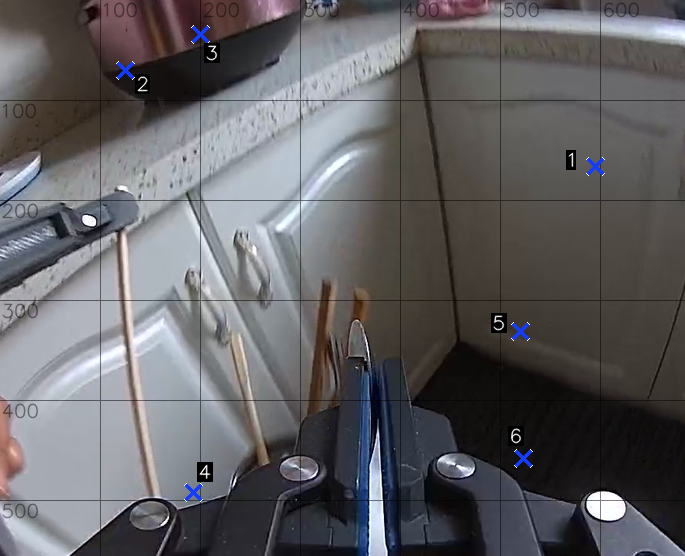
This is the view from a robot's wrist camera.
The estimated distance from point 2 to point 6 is 96.1 cm.
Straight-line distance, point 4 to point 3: 56.7 cm.
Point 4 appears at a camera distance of 56.7 cm.
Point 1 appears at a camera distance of 62.0 cm.
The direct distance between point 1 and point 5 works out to 42.8 cm.
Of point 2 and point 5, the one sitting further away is point 5.
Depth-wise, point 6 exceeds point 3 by 38.2 cm.
